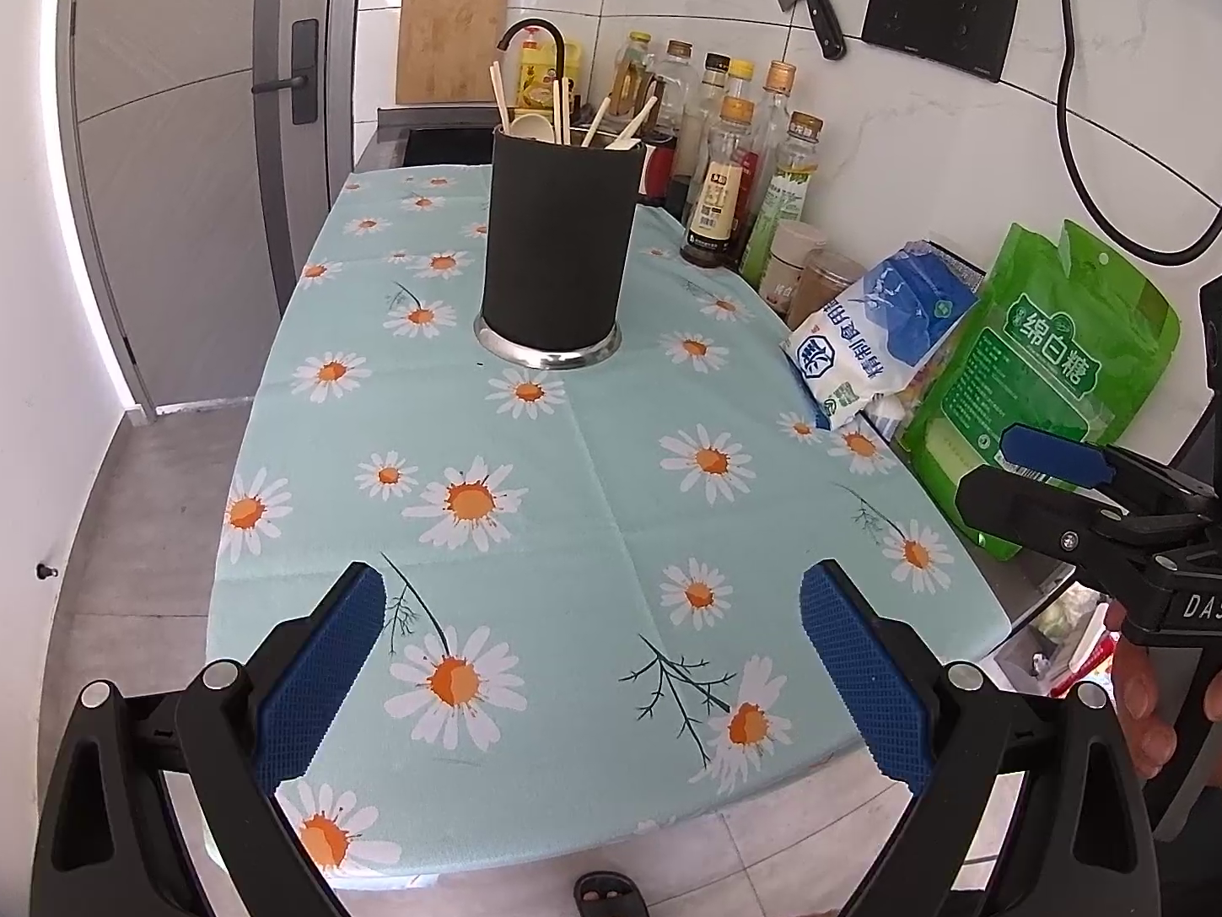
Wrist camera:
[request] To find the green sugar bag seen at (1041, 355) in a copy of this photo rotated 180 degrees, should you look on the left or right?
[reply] left
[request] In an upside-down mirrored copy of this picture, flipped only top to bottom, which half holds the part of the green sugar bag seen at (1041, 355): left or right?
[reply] right
